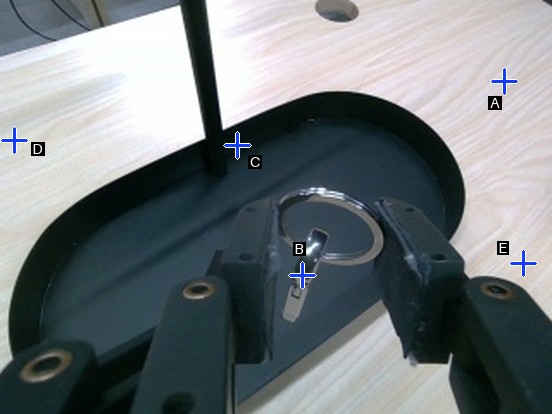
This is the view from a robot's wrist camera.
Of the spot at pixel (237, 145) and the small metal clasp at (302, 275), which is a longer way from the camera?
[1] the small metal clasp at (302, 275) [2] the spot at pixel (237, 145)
2

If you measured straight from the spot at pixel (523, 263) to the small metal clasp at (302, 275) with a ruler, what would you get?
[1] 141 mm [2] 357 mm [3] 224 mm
3

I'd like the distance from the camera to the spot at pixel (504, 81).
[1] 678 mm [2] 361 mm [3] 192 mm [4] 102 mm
2

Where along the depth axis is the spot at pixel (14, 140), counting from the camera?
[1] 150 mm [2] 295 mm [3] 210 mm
2

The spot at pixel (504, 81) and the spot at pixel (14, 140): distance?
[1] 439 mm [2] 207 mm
1

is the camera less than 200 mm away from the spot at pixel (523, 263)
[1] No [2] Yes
1

